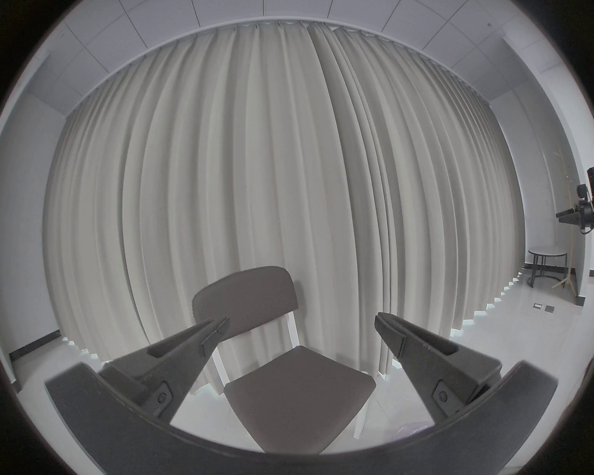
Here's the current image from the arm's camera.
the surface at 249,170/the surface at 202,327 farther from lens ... the surface at 249,170
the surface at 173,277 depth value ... 70.2 centimeters
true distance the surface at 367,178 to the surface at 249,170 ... 55.2 centimeters
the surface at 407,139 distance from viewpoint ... 79.5 centimeters
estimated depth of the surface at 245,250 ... 71.0 centimeters
